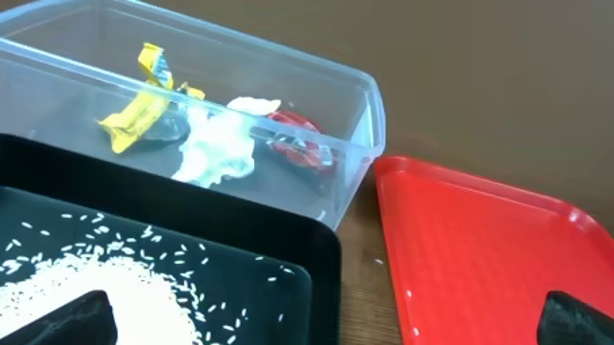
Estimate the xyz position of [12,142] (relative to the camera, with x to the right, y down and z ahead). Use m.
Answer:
(-0.205, -0.021, 0.315)

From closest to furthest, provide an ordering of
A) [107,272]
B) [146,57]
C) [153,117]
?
[107,272] < [153,117] < [146,57]

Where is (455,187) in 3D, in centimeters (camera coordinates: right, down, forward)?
(18.1, 1.8, 52.6)

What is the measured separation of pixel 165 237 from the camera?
330 mm

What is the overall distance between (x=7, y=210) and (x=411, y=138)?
47.1 cm

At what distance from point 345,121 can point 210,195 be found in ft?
0.690

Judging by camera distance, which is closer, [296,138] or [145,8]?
[296,138]

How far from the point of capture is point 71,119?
0.338 metres

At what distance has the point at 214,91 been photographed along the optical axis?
49.2 centimetres

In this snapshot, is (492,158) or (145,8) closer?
(145,8)

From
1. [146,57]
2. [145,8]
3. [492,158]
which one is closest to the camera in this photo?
[146,57]

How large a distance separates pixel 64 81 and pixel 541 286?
443mm

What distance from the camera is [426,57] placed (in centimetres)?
57.0

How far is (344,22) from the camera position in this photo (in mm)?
553

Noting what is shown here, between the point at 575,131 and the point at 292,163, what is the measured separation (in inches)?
19.15

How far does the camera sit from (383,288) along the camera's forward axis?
1.161 feet

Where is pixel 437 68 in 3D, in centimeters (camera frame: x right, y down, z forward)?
(17.5, -14.0, 57.6)

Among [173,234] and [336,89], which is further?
[336,89]

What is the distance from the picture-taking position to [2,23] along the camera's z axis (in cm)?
33.6

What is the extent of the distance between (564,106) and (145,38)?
1.802 ft

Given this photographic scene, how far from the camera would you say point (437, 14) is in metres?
0.540

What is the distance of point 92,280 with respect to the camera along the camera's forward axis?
28.3 centimetres

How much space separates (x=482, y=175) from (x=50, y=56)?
502 millimetres
